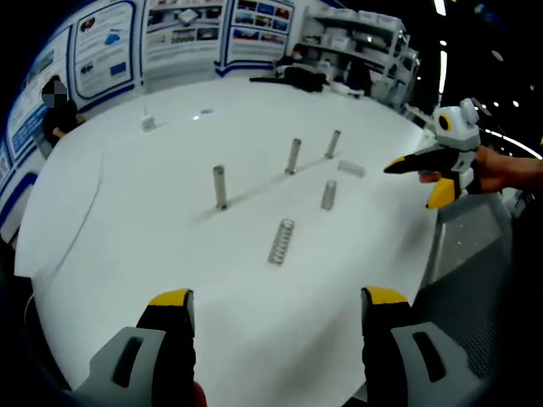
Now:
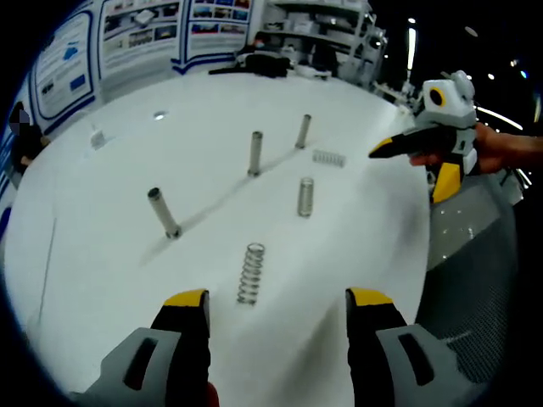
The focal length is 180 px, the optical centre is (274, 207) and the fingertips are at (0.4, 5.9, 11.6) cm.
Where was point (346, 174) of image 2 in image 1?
[364, 183]
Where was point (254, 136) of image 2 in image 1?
[294, 142]
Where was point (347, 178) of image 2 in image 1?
[365, 187]
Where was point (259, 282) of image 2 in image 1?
[286, 250]
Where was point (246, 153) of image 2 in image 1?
[284, 155]
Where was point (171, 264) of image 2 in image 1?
[217, 229]
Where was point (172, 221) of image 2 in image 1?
[224, 196]
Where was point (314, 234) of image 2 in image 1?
[332, 224]
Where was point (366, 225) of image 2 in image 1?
[375, 225]
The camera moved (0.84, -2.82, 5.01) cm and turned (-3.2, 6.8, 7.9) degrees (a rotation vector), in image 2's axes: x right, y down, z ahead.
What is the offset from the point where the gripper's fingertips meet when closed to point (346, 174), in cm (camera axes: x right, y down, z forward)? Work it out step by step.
In image 1: (364, 183)
Lens distortion: too large to triangulate
Depth by eye ≈ 25.9 cm
Right of the camera ≈ 11.1 cm
Down from the camera ≈ -5.1 cm
Offset = (right, down, depth) - fingertips = (11.1, -5.1, 25.9) - (0.4, 5.9, 11.6) = (10.7, -11.0, 14.3) cm
Between the fingers? no
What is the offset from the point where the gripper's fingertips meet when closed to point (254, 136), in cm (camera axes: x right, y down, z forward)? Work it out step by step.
In image 1: (294, 142)
Lens distortion: too large to triangulate
Depth by eye ≈ 18.2 cm
Right of the camera ≈ -2.1 cm
Down from the camera ≈ -7.7 cm
Offset = (right, down, depth) - fingertips = (-2.1, -7.7, 18.2) - (0.4, 5.9, 11.6) = (-2.5, -13.6, 6.6) cm
Between the fingers? no
